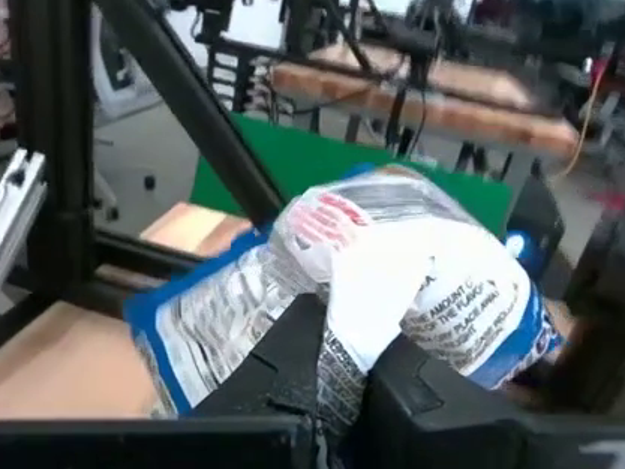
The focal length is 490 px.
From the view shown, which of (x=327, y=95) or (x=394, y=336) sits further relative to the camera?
(x=327, y=95)

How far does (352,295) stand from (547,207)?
186.0cm

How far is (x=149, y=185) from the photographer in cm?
225.2

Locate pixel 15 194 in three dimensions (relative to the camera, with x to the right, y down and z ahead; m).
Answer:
(-0.172, -0.023, 0.274)

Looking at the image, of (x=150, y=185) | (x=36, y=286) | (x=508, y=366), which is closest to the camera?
(x=508, y=366)

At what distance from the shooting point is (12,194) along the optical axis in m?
0.274

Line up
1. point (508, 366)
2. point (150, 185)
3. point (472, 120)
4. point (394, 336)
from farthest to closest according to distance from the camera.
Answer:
point (150, 185) → point (472, 120) → point (508, 366) → point (394, 336)

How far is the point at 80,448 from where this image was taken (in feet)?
0.112

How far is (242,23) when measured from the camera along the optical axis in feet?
4.959

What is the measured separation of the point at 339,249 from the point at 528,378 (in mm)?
290

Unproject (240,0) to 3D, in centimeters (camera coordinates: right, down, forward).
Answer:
(-22.3, -71.8, 149.7)

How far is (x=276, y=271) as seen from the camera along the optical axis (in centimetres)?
11.4

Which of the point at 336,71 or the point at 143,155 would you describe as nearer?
the point at 336,71

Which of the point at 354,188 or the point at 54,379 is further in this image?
the point at 54,379

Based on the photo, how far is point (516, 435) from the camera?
37 mm

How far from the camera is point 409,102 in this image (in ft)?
3.985

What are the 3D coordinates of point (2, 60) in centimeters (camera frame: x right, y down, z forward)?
(-134.6, -75.4, 204.8)

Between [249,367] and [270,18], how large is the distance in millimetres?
1732

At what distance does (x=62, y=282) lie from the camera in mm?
317

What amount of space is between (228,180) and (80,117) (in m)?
0.100

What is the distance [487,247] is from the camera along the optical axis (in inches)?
4.23

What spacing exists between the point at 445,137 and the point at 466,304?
122.7 centimetres

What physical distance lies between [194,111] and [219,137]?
1.8cm
